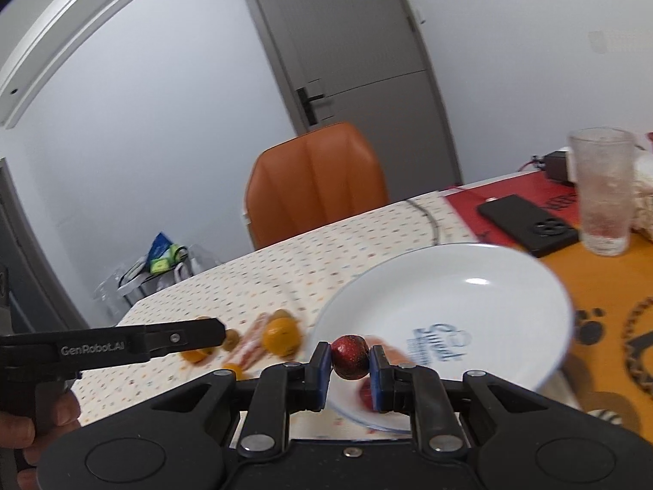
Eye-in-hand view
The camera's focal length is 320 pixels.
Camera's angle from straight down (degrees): 68°
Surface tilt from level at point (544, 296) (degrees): 40°
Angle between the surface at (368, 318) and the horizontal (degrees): 38°
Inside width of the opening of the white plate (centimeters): 19.3 centimetres
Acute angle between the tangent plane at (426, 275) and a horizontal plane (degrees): 41°
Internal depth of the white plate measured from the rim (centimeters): 3.4 centimetres
